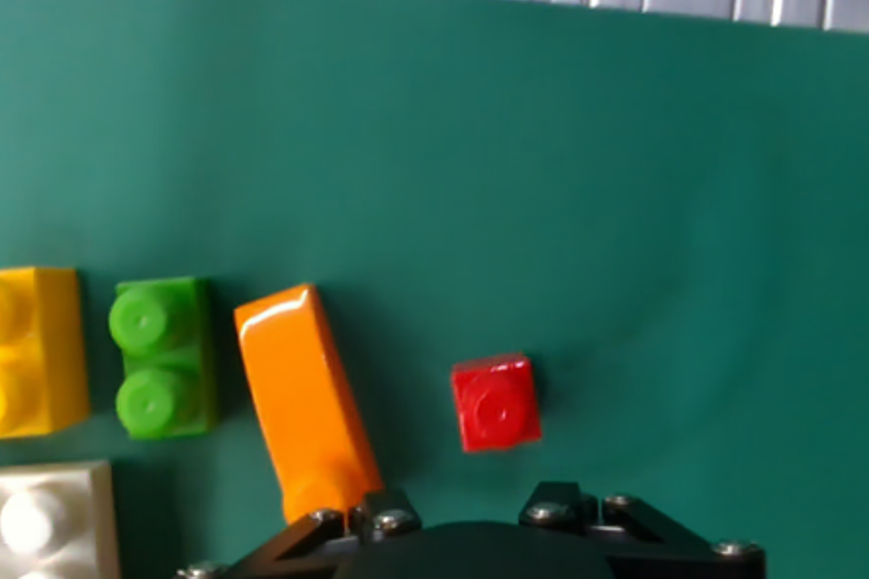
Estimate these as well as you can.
Prompt: Width of the red block please. (in centimetres)
Response: About 3.1 cm across.

Prompt: I'm curious how long the small green plastic brick is. (in centimetres)
Response: 6.2 cm.

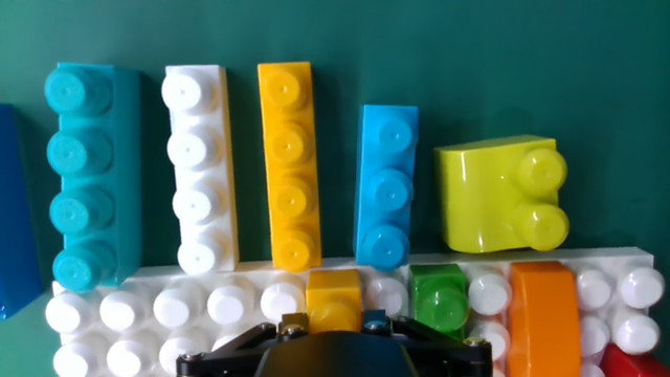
Prompt: Width of the yellow brick located at (285, 78) please. (in centimetres)
Response: About 3.0 cm across.

Prompt: I'm curious how long the yellow brick located at (285, 78) is. (in centimetres)
Response: 12.2 cm.

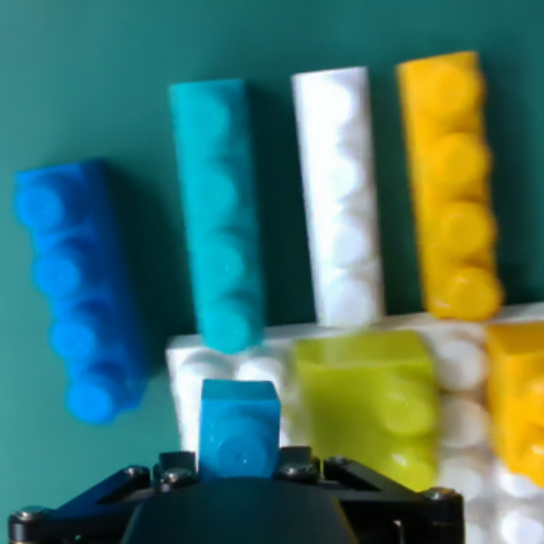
Prompt: Width of the blue brick located at (209, 105) please. (in centimetres)
Response: About 3.3 cm across.

Prompt: I'm curious how long the orange-yellow brick located at (440, 80) is. (in centimetres)
Response: 12.5 cm.

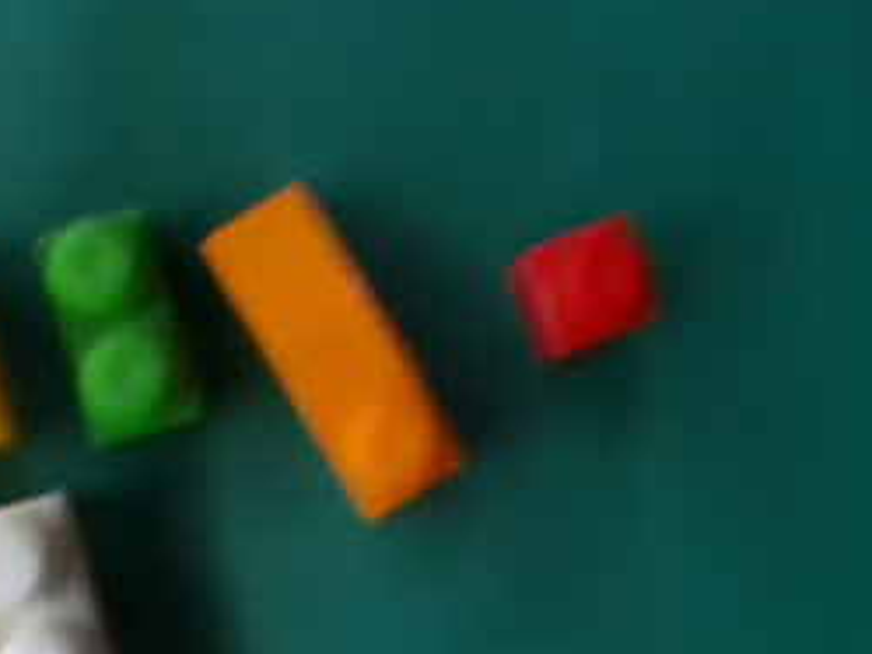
Prompt: Width of the orange brick located at (281, 267) please. (in centimetres)
Response: About 3.6 cm across.

Prompt: I'm curious how long the orange brick located at (281, 267) is. (in centimetres)
Response: 9.8 cm.

